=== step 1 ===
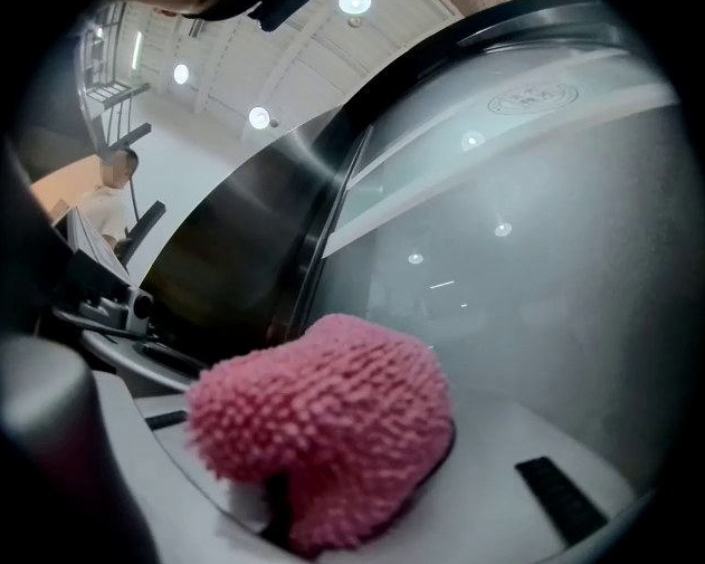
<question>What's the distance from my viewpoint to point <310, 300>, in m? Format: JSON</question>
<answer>{"result_m": 0.203}</answer>
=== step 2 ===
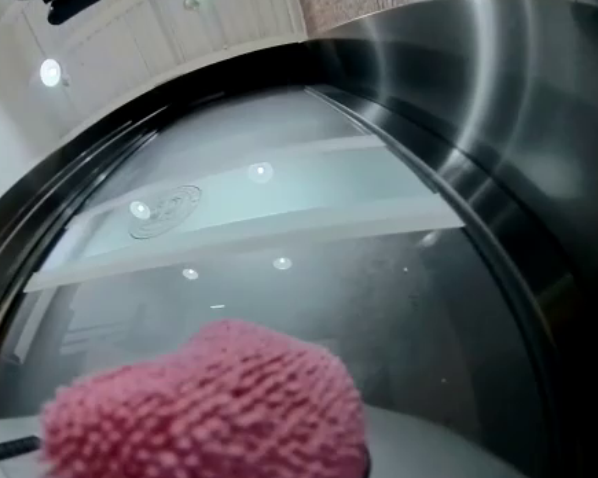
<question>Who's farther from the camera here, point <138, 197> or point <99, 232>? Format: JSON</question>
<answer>{"result": "point <138, 197>"}</answer>
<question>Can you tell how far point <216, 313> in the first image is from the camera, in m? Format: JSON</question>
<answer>{"result_m": 0.216}</answer>
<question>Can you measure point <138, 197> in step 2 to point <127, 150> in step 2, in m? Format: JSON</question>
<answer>{"result_m": 0.501}</answer>
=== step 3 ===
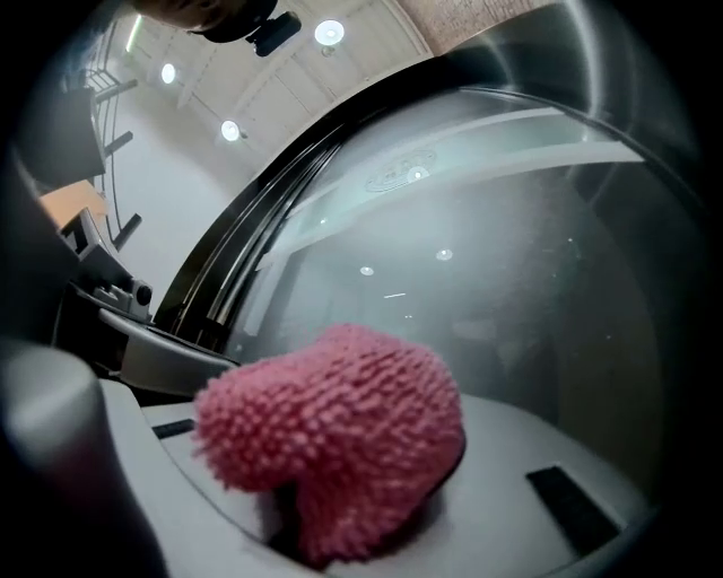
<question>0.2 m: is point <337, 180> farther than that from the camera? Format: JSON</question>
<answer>{"result": true}</answer>
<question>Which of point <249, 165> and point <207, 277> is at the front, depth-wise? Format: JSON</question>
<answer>{"result": "point <207, 277>"}</answer>
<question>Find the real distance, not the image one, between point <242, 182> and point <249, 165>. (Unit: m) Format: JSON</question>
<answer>{"result_m": 0.624}</answer>
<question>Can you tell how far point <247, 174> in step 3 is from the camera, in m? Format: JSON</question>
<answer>{"result_m": 4.207}</answer>
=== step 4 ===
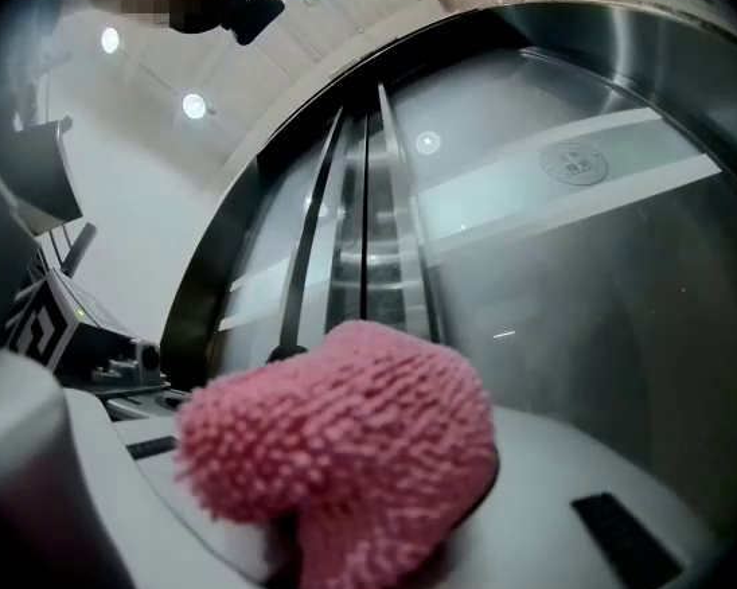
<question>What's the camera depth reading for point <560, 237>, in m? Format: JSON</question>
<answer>{"result_m": 0.205}</answer>
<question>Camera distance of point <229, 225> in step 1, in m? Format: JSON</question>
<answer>{"result_m": 0.257}</answer>
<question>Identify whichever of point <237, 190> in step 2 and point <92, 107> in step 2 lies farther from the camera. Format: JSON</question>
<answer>{"result": "point <92, 107> in step 2"}</answer>
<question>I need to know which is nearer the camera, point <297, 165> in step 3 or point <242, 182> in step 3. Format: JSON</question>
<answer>{"result": "point <297, 165> in step 3"}</answer>
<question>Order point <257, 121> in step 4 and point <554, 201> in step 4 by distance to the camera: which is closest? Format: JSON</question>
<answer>{"result": "point <554, 201> in step 4"}</answer>
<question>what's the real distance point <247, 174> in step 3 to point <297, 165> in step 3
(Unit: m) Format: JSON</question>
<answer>{"result_m": 5.894}</answer>
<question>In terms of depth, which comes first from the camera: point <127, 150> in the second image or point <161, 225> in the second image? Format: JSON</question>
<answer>{"result": "point <161, 225> in the second image"}</answer>
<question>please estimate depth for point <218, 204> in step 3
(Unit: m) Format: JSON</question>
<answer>{"result_m": 3.528}</answer>
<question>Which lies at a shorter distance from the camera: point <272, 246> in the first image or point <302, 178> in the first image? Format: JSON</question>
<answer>{"result": "point <272, 246> in the first image"}</answer>
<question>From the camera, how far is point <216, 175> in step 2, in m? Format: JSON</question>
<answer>{"result_m": 0.298}</answer>
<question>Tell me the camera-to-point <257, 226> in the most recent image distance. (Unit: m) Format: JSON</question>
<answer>{"result_m": 1.035}</answer>
